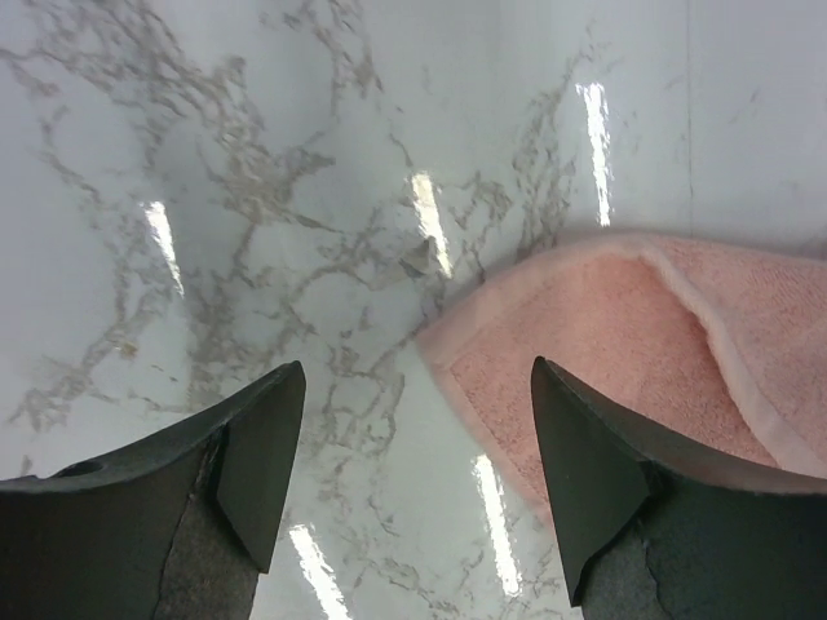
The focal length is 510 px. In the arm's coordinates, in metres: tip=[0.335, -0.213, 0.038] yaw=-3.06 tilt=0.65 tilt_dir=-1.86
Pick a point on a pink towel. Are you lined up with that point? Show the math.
Pink towel: at (618, 326)
Spot straight below the gripper: (394, 344)
Offset right in the image ~ 0.085 m
Offset up in the image ~ 0.000 m
Image right, in the arm's axes = (cos(yaw), sin(yaw)) = (cos(-3.06), sin(-3.06)) = (-0.997, -0.082)
Image up, in the arm's axes = (-sin(yaw), cos(yaw)) = (0.082, -0.997)
Move = offset right * image right + offset up * image up = 0.085 * (-0.997, -0.082) + 0.000 * (0.082, -0.997) = (-0.085, -0.007) m
Target = tip + move = (0.335, -0.213) + (-0.085, -0.007) = (0.250, -0.220) m
Distance to move = sqrt((-0.085)**2 + (-0.007)**2) = 0.085 m
Lined up (within 0.02 m)? 0.085 >= 0.02, so no
